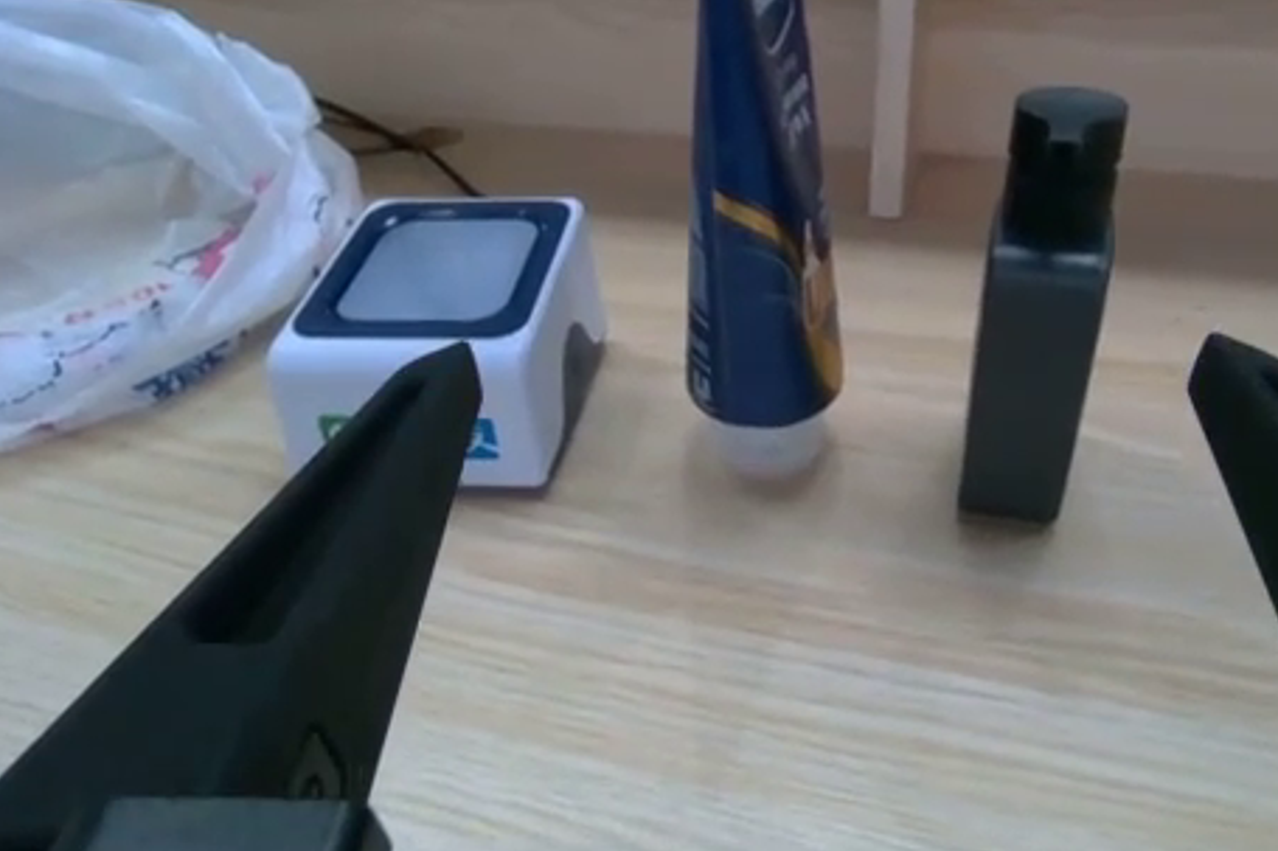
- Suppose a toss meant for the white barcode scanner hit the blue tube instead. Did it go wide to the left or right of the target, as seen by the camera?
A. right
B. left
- A
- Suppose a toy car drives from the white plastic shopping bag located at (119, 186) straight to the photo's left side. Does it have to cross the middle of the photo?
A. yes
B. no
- B
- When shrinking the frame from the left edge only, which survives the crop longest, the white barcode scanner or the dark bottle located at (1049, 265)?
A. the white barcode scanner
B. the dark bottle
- B
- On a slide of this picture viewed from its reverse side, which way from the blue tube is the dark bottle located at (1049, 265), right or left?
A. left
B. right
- A
